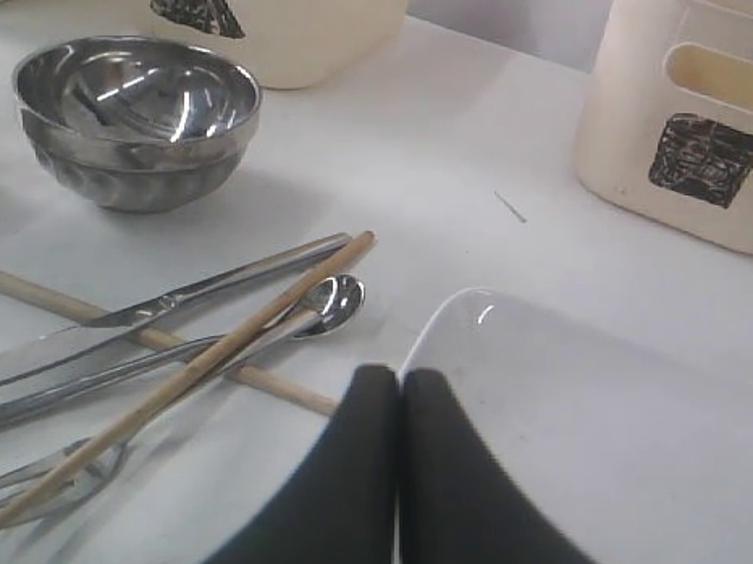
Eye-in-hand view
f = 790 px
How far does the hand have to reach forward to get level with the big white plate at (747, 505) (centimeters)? 16.7 centimeters
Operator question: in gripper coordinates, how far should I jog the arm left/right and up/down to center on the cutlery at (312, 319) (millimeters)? 39 millimeters left, 107 millimeters down
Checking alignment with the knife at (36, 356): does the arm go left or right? left
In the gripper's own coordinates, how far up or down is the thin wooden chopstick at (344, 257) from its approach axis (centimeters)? 9.8 centimeters down
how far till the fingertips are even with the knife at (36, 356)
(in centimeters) 19.0 centimeters
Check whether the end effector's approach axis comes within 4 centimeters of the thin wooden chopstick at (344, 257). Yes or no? no
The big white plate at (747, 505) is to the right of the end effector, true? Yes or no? yes
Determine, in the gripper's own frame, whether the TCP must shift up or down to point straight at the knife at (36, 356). down
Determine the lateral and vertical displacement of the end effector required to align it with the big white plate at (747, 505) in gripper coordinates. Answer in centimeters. 14.6 centimeters right, 16.0 centimeters down
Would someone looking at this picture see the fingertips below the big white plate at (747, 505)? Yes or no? no
